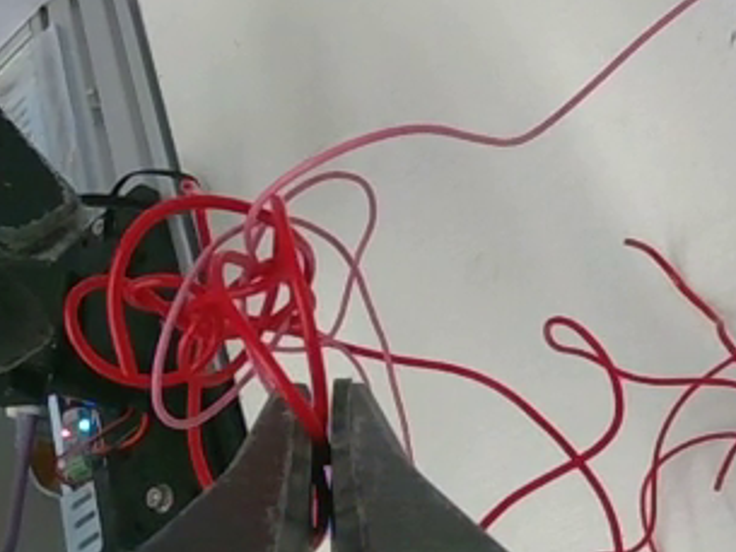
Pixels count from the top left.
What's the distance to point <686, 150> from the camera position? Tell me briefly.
404 mm, roughly.

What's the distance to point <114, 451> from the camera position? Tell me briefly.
538 mm, roughly.

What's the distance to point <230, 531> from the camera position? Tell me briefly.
89 mm, roughly.

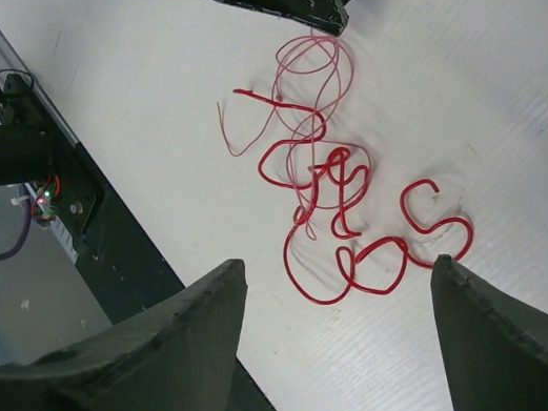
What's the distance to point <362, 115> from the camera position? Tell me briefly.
286 mm, roughly.

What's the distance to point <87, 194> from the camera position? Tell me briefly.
500 mm, roughly.

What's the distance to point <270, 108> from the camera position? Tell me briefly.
333 mm, roughly.

